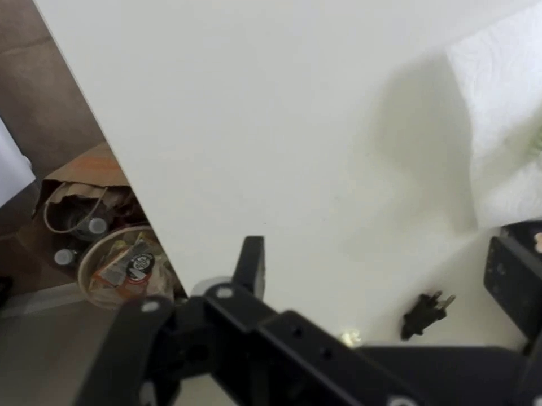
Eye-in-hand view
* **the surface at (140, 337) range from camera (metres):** 0.097
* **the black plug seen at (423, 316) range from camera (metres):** 0.404
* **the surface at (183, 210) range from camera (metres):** 0.379
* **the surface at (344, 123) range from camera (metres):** 0.334
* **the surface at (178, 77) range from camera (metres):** 0.321
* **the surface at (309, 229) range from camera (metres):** 0.386
